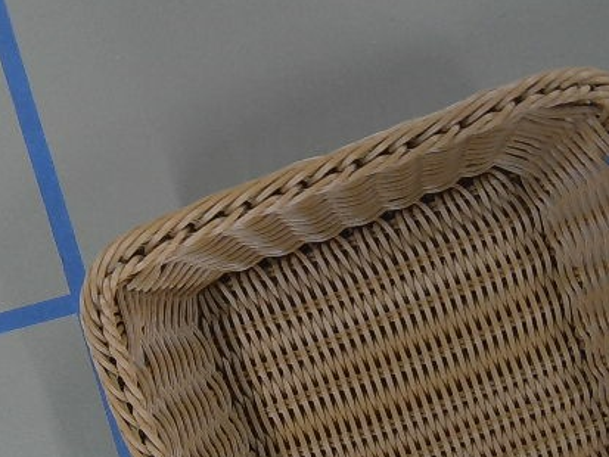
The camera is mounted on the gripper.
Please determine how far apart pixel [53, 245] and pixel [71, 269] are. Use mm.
Best guess: 15 millimetres.
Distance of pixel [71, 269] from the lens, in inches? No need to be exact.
About 14 inches from the camera.
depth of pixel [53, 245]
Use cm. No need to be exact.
That's 35 centimetres.
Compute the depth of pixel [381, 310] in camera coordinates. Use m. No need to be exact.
Approximately 0.33 metres.
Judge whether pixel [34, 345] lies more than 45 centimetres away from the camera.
no
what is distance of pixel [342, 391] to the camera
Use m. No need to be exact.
Looks like 0.33 metres.
